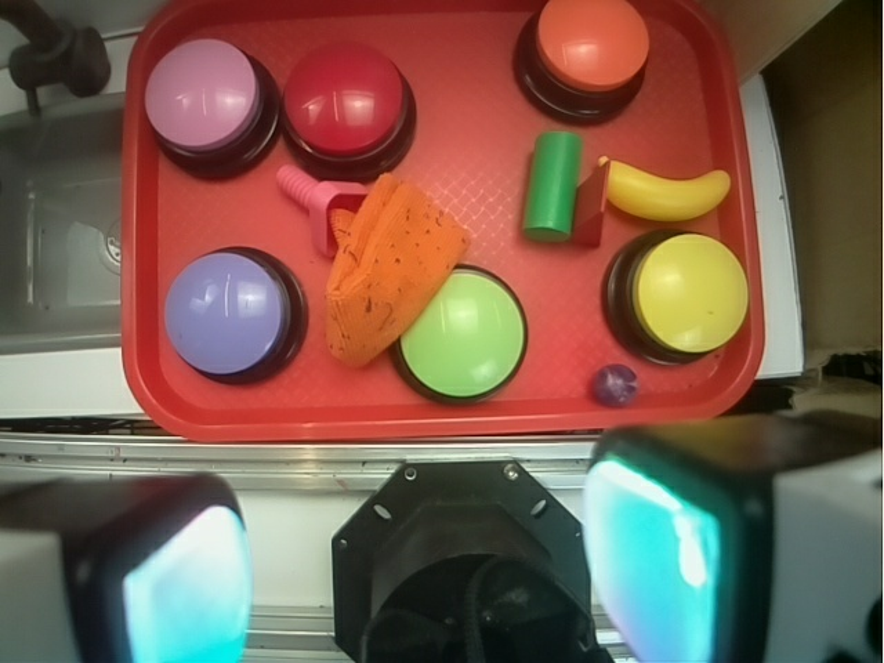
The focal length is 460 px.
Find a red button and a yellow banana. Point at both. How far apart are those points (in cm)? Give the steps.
Red button: pixel (347, 101), depth: about 26.2 cm
Yellow banana: pixel (669, 192), depth: about 27.7 cm
Gap in the image plane: about 20.4 cm
Depth gap = 27.7 - 26.2 = 1.5 cm
Distance = sqrt(gap in the image plane^2 + depth gap^2) = sqrt(20.4^2 + 1.5^2) = 20.5 cm
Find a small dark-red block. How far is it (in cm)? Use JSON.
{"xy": [594, 206], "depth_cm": 25.9}
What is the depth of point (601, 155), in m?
0.300
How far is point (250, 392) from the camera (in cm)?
29.3
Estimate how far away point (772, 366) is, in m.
0.300
